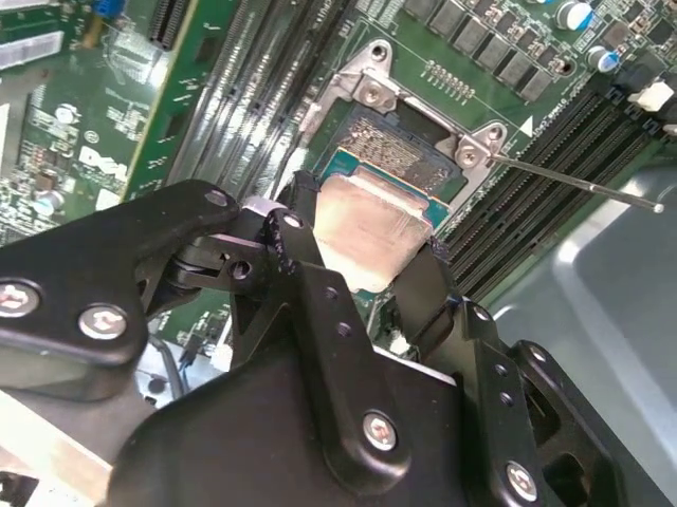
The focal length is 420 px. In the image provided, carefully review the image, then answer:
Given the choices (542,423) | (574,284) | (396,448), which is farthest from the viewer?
(574,284)

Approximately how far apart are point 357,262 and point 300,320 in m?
0.074

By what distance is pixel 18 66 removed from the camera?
0.113 m

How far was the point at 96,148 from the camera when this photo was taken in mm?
174

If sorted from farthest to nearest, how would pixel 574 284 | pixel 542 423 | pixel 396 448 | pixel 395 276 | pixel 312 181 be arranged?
pixel 574 284 > pixel 395 276 > pixel 312 181 > pixel 542 423 > pixel 396 448

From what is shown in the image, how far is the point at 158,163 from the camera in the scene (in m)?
0.158

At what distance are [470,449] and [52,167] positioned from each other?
7.64 inches

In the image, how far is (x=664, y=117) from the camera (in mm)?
146

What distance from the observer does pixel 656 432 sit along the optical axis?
0.130 metres

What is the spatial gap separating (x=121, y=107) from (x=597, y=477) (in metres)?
0.190

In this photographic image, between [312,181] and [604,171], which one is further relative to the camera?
[604,171]

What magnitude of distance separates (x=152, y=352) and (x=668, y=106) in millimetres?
286

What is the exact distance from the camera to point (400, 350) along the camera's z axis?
0.216 meters

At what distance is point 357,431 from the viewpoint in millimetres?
59

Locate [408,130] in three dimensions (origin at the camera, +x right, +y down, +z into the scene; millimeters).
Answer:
(29, -48, 166)

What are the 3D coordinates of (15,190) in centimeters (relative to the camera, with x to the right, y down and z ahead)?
(-14.4, -2.7, 18.6)

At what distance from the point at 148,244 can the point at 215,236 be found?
0.069ft

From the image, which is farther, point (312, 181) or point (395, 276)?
point (395, 276)

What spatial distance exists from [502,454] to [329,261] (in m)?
0.092

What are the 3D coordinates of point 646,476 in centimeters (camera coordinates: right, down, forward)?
(6.4, 4.7, 8.6)

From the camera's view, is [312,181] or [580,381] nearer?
[312,181]

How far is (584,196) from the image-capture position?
7.10 inches

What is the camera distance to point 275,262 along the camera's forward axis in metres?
0.101
